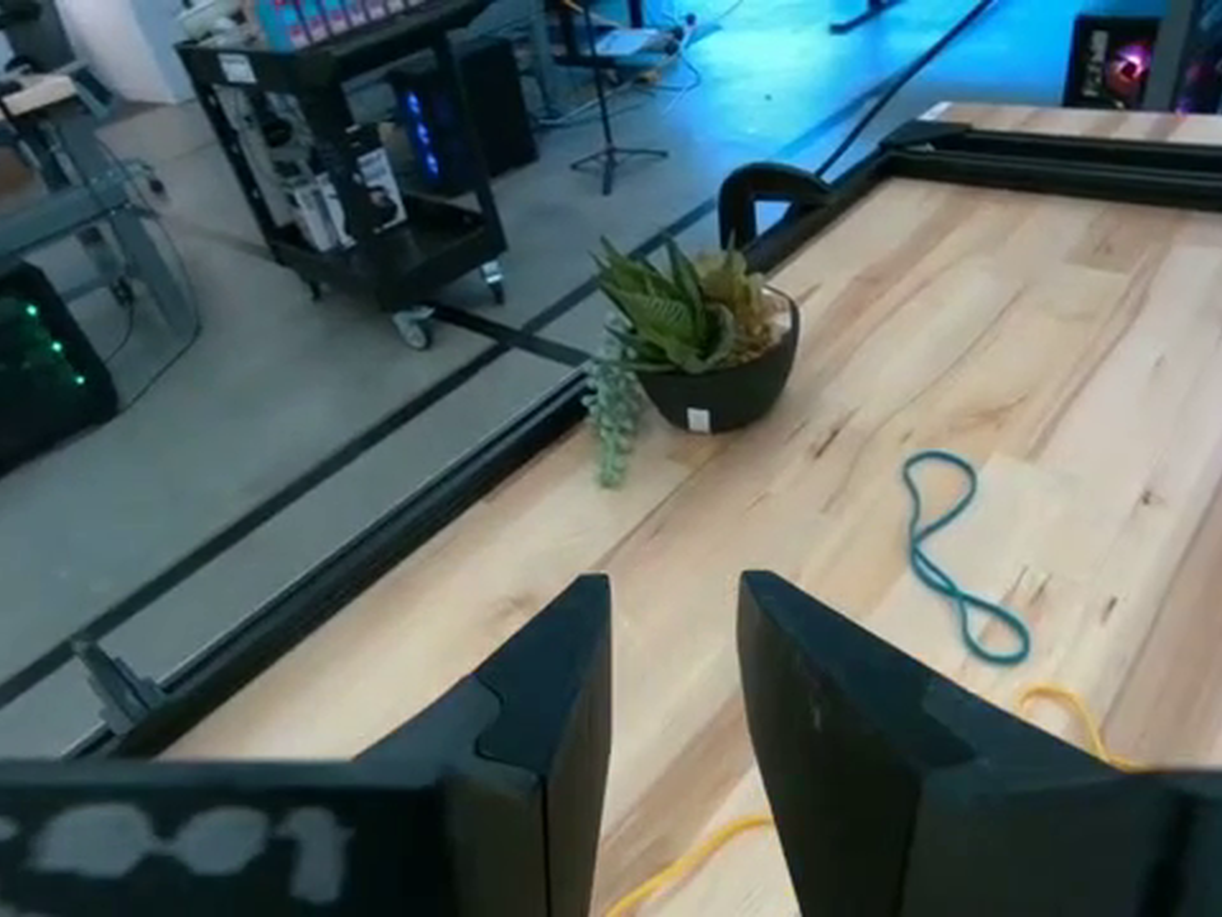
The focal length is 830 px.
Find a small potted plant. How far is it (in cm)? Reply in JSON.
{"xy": [698, 345], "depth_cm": 44.3}
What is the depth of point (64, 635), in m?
1.76
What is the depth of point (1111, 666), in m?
0.33
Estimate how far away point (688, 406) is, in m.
0.47
